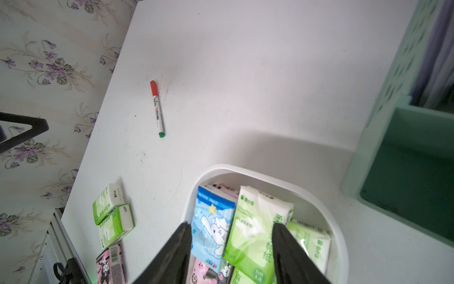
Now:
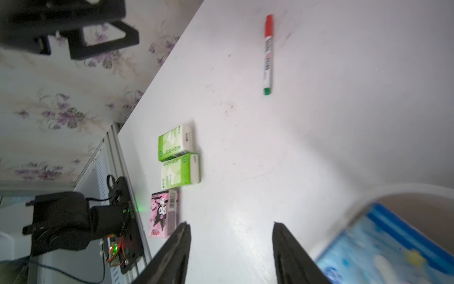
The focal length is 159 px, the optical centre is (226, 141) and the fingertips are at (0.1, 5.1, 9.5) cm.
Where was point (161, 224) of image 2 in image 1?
[106, 281]
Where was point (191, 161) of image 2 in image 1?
[121, 212]
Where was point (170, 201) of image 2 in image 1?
[112, 256]
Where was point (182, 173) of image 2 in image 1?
[115, 226]
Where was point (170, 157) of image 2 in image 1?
[104, 217]
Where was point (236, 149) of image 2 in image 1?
[153, 186]
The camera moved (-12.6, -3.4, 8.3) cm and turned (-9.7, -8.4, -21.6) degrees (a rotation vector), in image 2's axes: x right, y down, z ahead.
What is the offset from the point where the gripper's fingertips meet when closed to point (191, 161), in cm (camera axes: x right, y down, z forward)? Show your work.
Same point in image 1: (121, 212)
Lens distortion: small
With the camera's turn undone = (121, 212) rotated by (9.7, 8.4, 21.6) degrees = (143, 144)
Disparity in x = 143 − 191 = -48 px
Pixels from centre = 143 − 226 = -83 px
Depth = (focal length × move right − pixels from centre × move ahead) / disparity = (159 × (-12.6) − (-83) × 8.3) / (-48) = (-2003.4 − (-688.9)) / (-48) = -1314.5 / (-48) = 27.4 cm
Right of the camera ≈ -6.0 cm
Down from the camera ≈ 3.1 cm
From the fingertips = (right, down, depth) − fingertips = (-6.0, 3.1, 27.4) − (0.1, 5.1, 9.5) = (-6.1, -2.0, 17.9) cm
Would the fingertips close on that exact spot? no
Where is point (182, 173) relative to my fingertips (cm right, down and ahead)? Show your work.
Same point in image 1: (115, 226)
Lens distortion: small
With the camera's turn undone = (115, 226) rotated by (9.7, 8.4, 21.6) degrees = (136, 153)
Disparity in x = 136 − 182 = -46 px
Pixels from centre = 136 − 226 = -90 px
Depth = (focal length × move right − pixels from centre × move ahead) / disparity = (159 × (-12.6) − (-90) × 8.3) / (-46) = (-2003.4 − (-747)) / (-46) = -1256.4 / (-46) = 27.3 cm
Right of the camera ≈ -7.5 cm
Down from the camera ≈ 5.2 cm
From the fingertips = (right, down, depth) − fingertips = (-7.5, 5.2, 27.3) − (0.1, 5.1, 9.5) = (-7.6, 0.1, 17.8) cm
Would the fingertips close on that exact spot? no
